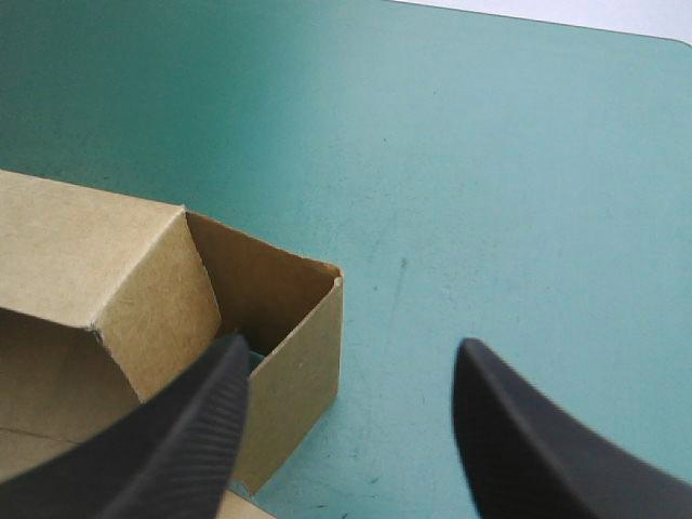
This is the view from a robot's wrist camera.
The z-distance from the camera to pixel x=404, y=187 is 0.542m.
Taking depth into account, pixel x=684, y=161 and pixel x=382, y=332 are 0.376m apart.
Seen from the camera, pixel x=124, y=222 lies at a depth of 0.293m.
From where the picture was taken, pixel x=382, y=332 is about 0.468m away.
